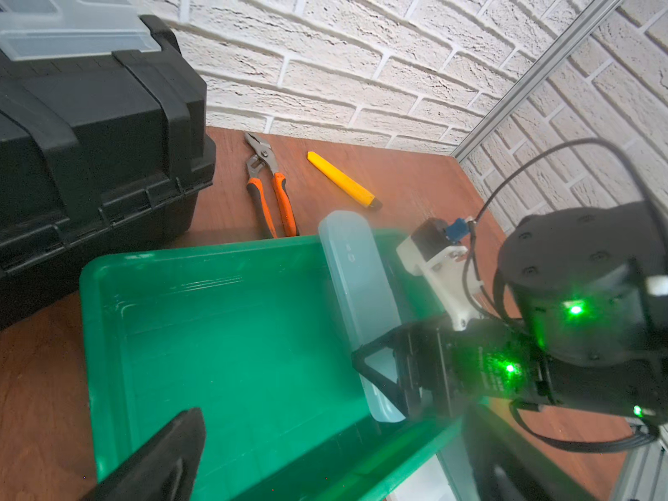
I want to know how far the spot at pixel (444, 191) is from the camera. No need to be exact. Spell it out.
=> Sixty-nine centimetres.
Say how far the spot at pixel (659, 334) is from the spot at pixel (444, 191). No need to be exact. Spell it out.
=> Fifty-eight centimetres.
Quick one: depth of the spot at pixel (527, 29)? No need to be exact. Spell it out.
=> Fifty-six centimetres.
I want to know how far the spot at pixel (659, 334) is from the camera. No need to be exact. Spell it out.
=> Fourteen centimetres.
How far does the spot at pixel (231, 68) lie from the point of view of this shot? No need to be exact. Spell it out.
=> Forty centimetres.
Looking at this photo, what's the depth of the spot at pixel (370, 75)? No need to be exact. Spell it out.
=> Fifty centimetres.
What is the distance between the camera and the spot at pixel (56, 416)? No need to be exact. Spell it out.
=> Twenty-one centimetres.
